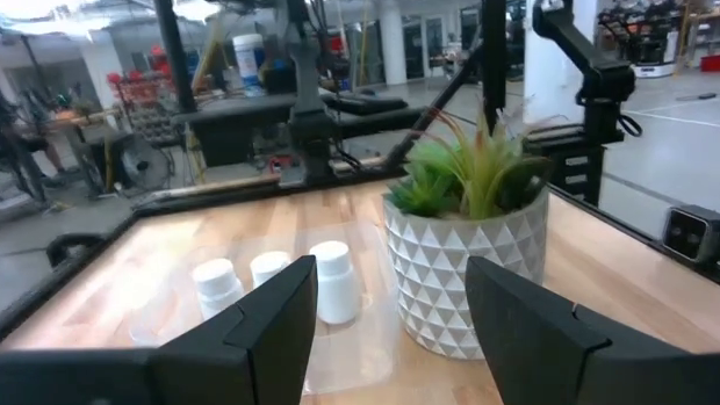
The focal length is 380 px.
**Question:** Estimate the camera's range to point 65,166. I need it in meters. Leave out the unit.
**Answer:** 3.74

**Question:** From where the camera sits, does point 666,185 lie nearer than point 328,183?
**Answer:** No.

**Question:** How far does the camera sit from point 318,105 in meters? Leave out the unit.
**Answer:** 0.71

**Question:** Which is closest to the camera between point 294,306 and point 152,146?
**Answer:** point 294,306

